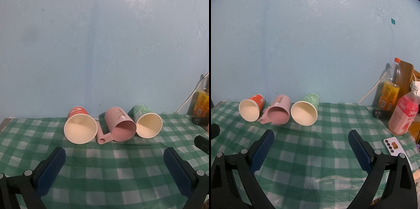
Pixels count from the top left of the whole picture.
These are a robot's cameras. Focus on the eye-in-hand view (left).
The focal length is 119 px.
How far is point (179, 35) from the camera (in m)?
0.353
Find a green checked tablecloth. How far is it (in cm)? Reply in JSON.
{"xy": [114, 175], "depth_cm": 23.6}
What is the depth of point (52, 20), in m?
0.246
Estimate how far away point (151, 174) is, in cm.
24.3
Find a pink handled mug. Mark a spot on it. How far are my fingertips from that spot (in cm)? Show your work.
Where the fingertips would meet: pixel (113, 143), depth ≈ 13.1 cm
Pink handled mug: pixel (121, 127), depth ≈ 36.7 cm
Ahead = object depth − fingertip depth = 36.7 − 13.1 = 23.6 cm
Right of the fingertips ≈ 2.3 cm
Down from the fingertips ≈ 1.1 cm
Straight-line distance = √(ahead² + right² + down²) = √(23.6² + 2.3² + 1.1²) = 23.7 cm
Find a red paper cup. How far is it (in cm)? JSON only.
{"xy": [80, 127], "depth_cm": 35.9}
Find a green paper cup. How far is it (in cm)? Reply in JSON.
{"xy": [146, 122], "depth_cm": 40.0}
